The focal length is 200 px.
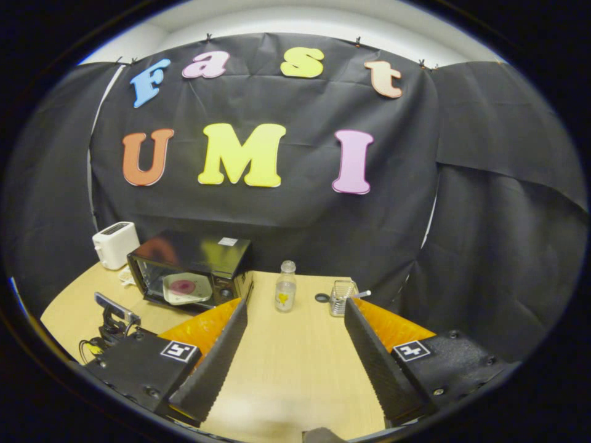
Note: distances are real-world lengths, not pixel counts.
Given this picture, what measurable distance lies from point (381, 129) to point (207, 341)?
91.2cm

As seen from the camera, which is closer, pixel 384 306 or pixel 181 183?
pixel 181 183

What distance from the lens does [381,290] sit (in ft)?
3.031

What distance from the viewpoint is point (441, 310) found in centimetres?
58.4

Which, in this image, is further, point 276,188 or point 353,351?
point 276,188

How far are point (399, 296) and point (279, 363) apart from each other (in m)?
0.842

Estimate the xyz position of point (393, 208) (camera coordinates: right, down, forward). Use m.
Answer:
(0.439, -0.066, 0.803)

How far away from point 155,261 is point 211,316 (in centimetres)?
45.0

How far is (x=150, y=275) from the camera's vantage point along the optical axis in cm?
48.3

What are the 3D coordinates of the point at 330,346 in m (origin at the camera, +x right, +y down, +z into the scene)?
(0.095, 0.376, 0.422)

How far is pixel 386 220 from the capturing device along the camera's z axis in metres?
0.818

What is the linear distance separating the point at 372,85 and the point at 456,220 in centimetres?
77.5

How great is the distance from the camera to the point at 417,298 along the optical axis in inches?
30.39

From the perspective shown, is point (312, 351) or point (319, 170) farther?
point (319, 170)

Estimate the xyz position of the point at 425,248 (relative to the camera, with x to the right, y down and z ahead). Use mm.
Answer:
(634, 143, 804)

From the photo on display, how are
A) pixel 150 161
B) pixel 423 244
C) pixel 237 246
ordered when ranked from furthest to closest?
pixel 423 244 → pixel 150 161 → pixel 237 246

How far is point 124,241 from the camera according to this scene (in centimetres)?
61.5

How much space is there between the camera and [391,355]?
65mm

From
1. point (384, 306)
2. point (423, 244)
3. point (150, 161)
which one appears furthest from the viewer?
point (384, 306)

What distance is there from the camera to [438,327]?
55.8 centimetres

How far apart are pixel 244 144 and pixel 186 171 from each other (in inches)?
11.14

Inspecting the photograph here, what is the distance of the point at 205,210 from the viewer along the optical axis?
0.796m

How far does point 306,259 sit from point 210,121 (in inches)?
32.10
